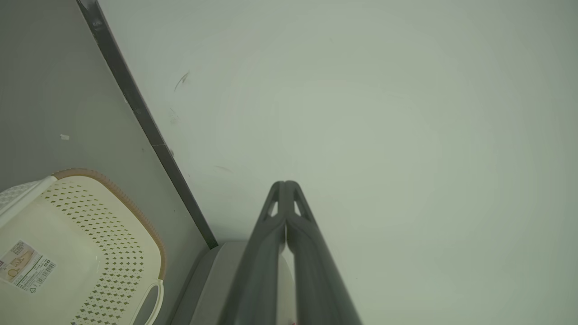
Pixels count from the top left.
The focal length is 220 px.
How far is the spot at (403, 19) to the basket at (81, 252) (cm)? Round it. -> 73 cm.
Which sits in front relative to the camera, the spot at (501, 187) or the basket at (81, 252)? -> The basket at (81, 252).
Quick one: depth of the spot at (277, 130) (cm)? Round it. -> 55 cm.
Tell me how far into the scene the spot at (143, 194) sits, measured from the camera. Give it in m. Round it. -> 0.56 m.
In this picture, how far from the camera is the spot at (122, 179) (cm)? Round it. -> 50 cm.
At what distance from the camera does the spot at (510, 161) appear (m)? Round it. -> 0.49 m.
